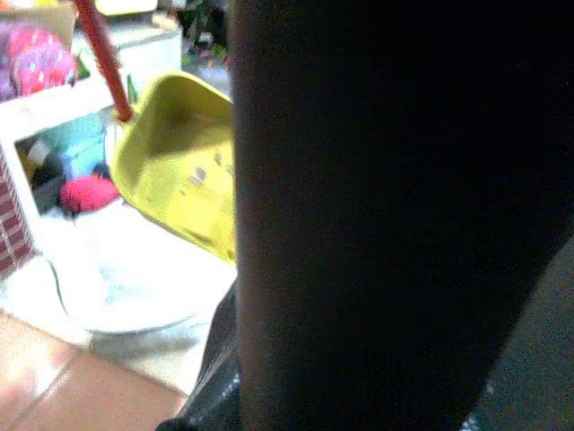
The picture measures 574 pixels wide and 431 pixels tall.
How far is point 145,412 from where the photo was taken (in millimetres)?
775

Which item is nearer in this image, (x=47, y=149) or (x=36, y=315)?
(x=36, y=315)

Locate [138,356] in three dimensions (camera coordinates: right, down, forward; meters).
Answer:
(-0.343, 0.334, 0.853)

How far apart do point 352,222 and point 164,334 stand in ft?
3.130

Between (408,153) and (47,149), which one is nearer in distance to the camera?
(408,153)

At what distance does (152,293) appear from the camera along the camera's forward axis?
38.85 inches

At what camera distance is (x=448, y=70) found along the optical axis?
4.6 cm

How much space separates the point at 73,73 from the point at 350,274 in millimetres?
1192

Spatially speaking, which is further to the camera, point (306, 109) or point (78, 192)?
point (78, 192)

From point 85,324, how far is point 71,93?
61.2cm

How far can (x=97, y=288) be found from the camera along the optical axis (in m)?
0.969

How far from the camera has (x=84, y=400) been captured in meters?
0.774

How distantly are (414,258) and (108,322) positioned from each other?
0.999 metres

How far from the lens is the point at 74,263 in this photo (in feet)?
3.341

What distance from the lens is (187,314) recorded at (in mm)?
955

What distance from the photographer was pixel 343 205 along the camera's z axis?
5.2 centimetres

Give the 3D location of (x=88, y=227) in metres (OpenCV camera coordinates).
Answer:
(-0.613, 0.044, 1.136)

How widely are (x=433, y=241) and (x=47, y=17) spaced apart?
50.93 inches

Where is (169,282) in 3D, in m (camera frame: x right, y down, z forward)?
(-0.325, 0.194, 1.027)

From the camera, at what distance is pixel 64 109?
0.991m

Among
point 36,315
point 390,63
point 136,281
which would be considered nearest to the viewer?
point 390,63

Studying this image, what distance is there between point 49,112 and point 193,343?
704 mm

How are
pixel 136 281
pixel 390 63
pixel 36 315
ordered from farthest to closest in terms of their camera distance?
pixel 136 281 > pixel 36 315 > pixel 390 63
